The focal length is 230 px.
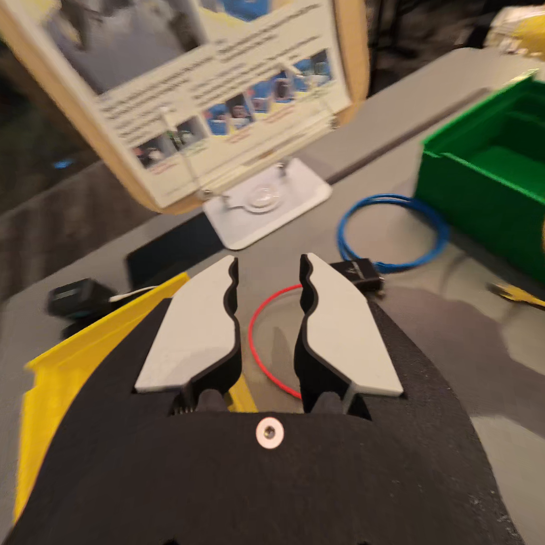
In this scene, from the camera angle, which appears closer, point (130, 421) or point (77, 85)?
point (130, 421)

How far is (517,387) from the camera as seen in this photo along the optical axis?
24.4 centimetres

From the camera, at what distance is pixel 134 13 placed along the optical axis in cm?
20.3

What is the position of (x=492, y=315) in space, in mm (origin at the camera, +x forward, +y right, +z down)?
(281, 271, 53)

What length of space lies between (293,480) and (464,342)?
12.83 inches

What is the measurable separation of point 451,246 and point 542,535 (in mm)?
298

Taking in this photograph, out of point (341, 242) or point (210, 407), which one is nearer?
point (210, 407)

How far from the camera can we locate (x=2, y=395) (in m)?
0.375

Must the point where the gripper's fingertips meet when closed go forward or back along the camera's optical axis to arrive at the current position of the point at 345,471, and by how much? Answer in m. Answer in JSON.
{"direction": "back", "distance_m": 0.100}

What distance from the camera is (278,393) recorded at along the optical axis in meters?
0.291

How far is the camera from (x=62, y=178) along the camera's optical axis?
7.471 ft

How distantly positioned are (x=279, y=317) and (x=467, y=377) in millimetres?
231

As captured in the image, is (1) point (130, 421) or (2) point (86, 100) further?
(2) point (86, 100)

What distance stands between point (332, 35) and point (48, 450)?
0.399 metres

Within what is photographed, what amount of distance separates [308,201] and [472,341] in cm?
31.7

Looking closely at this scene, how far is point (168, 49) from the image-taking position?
22.2cm

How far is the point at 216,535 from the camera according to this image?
1.45 inches

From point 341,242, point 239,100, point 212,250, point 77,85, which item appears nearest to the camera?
point 77,85

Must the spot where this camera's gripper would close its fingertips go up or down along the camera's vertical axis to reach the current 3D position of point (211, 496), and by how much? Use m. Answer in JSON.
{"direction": "down", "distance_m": 0.048}

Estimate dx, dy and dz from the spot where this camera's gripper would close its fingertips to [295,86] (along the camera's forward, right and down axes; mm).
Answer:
(132, 29, -216)

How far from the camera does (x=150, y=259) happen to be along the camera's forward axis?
0.450m

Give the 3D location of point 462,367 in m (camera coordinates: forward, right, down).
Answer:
(0.263, 0.218, 0.109)

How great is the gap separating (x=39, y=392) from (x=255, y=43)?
1.483 feet

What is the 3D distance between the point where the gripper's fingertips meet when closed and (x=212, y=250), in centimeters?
30.5

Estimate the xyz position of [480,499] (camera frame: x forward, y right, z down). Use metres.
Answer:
(0.044, 0.040, 0.044)

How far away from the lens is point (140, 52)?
0.216 metres

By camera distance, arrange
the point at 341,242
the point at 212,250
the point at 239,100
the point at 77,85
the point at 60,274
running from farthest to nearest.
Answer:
1. the point at 60,274
2. the point at 212,250
3. the point at 341,242
4. the point at 239,100
5. the point at 77,85
